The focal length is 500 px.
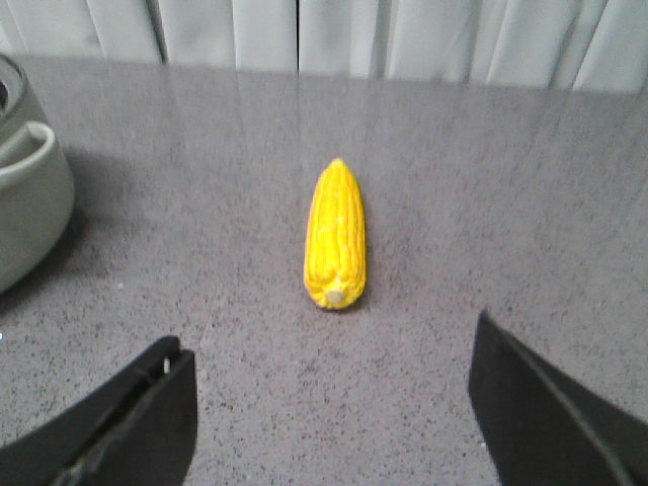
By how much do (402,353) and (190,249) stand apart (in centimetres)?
20.5

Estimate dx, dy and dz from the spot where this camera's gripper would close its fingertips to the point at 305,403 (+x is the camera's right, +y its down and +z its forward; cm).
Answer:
(-1.4, 8.4, 22.1)

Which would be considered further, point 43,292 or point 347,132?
point 347,132

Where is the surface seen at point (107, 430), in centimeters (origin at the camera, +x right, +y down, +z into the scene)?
(-3.2, 3.0, 7.6)

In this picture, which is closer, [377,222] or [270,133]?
[377,222]

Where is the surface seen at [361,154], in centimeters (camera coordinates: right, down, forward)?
(4.6, -8.7, 56.4)

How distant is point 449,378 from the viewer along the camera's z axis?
0.355 m

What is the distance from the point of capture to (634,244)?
463mm

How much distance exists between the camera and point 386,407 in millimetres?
337

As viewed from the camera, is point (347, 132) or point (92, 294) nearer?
point (92, 294)

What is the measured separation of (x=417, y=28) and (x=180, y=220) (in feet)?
1.343

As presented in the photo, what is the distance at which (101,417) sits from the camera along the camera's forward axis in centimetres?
8.0

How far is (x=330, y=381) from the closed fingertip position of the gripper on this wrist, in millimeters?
245

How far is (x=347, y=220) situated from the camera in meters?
0.407

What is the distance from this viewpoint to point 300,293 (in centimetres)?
40.9

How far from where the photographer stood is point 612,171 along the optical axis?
55.1 cm

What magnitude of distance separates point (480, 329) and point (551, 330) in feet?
1.013

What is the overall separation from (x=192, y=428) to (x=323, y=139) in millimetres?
496

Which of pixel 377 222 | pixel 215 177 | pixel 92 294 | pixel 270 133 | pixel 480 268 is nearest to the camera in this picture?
pixel 92 294

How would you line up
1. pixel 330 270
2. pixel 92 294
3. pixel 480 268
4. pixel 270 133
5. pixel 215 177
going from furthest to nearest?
1. pixel 270 133
2. pixel 215 177
3. pixel 480 268
4. pixel 92 294
5. pixel 330 270

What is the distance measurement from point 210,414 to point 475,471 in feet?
0.561

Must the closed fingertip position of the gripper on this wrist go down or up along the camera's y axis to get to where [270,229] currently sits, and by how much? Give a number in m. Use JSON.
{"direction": "up", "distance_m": 0.034}

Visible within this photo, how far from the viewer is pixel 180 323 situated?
1.257 ft

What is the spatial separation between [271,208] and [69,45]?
0.460m

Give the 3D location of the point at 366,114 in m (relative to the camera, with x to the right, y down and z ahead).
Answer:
(0.057, -0.147, 0.632)

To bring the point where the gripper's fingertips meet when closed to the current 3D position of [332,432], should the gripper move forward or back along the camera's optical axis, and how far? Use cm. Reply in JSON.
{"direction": "forward", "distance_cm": 20.6}

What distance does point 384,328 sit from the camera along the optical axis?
15.14 inches
